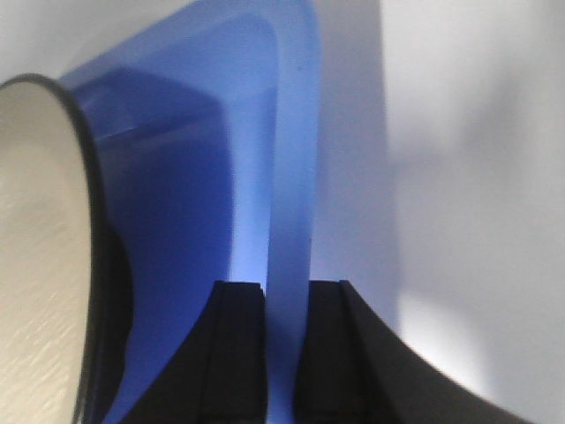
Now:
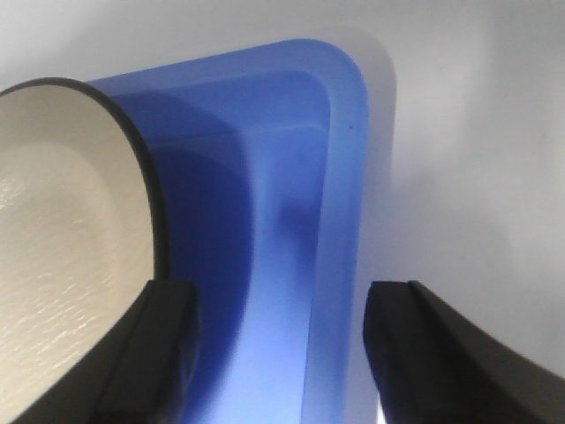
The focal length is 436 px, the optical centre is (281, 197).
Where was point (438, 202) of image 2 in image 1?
[493, 67]
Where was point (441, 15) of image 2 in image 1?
out of view
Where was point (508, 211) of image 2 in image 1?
out of view
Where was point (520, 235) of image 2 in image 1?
out of view
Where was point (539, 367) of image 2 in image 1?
on the gripper
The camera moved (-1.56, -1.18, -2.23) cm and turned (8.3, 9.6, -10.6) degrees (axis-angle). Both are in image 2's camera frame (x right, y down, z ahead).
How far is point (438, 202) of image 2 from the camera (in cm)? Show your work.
Same point in image 1: (493, 67)
Lens distortion: small
With the camera's turn undone = (493, 67) rotated by (-8.3, -9.6, 10.6) degrees = (418, 170)
Shift in y = 170 - 202 = -32 px
Pixels from centre = 170 - 197 = -27 px
Depth = (focal length * move down - pixels from centre * move ahead) / shift = (436 * (-1.18) - (-27) * (-2.23)) / (-32) = (-514.48 - 60.21) / (-32) = -574.69 / (-32) = 18.0 cm
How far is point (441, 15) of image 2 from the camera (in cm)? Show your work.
Same point in image 1: out of view, so can't triangulate
Depth ≈ 19.9 cm
